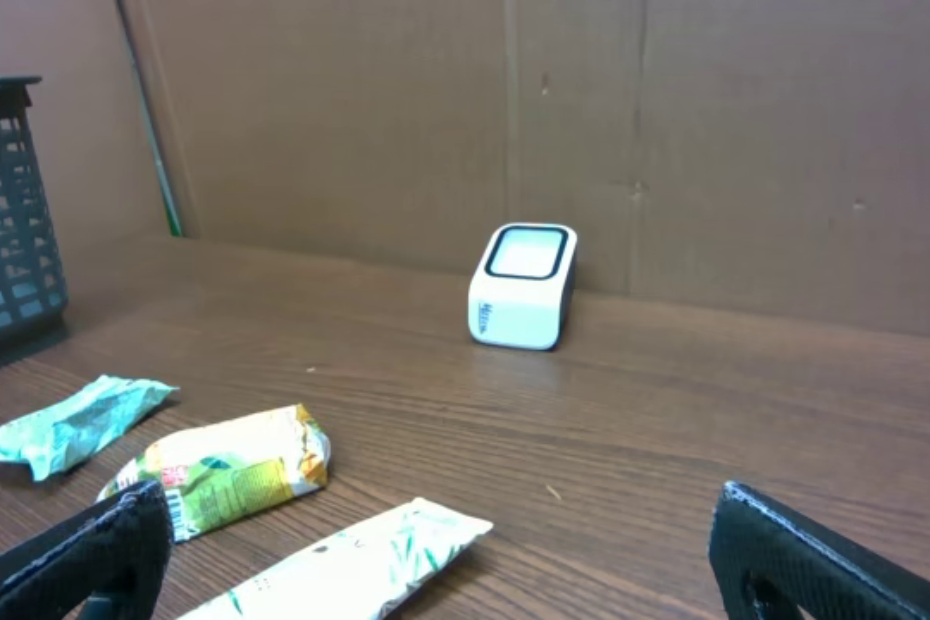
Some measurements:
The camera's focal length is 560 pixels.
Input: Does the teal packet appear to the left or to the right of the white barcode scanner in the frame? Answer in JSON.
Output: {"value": "left"}
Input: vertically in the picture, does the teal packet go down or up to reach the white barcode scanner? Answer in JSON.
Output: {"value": "up"}
